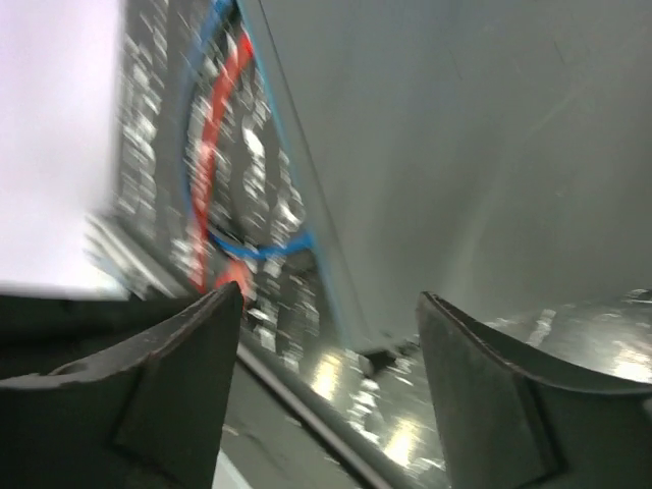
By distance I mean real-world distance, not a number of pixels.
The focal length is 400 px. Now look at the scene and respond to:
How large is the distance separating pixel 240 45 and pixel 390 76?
206 mm

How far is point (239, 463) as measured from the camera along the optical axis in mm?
419

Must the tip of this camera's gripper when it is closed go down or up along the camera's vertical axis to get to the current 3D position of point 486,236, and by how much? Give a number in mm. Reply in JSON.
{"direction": "up", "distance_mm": 25}

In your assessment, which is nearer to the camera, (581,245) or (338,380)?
(581,245)

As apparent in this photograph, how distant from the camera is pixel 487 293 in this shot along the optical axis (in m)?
0.185

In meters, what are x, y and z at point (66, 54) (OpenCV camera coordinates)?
(-0.356, -0.263, 0.532)

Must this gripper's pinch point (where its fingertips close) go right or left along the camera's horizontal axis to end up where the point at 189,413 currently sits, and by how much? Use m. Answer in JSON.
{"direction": "left", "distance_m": 0.033}

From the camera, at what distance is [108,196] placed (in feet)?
1.967

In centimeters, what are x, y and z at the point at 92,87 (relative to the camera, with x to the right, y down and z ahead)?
(-34.3, -23.3, 56.9)

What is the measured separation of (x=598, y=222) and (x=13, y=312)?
0.765ft

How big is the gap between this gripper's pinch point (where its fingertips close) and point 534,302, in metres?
0.093

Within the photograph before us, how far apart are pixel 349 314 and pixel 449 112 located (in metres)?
0.126

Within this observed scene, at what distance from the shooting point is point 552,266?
166 millimetres

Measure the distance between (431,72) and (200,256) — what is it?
12.80 inches

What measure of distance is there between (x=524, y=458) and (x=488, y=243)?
0.127 meters

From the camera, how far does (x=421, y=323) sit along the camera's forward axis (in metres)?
0.148

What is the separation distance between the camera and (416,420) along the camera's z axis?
10.66 inches

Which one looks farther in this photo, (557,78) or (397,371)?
(397,371)

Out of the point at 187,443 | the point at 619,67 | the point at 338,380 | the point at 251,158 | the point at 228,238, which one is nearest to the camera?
the point at 187,443

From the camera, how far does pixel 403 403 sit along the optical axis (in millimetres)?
276

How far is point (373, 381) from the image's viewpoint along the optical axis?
0.292 metres

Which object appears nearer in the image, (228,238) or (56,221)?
(228,238)

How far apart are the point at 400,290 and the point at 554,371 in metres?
0.143

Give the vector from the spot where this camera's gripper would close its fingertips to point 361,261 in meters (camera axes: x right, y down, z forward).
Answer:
(0.020, -0.012, 0.085)

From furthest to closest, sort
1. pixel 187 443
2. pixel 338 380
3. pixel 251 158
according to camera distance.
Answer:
1. pixel 251 158
2. pixel 338 380
3. pixel 187 443

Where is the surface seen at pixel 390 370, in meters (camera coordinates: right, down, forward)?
(0.043, 0.086, 0.281)

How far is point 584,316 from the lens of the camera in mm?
198
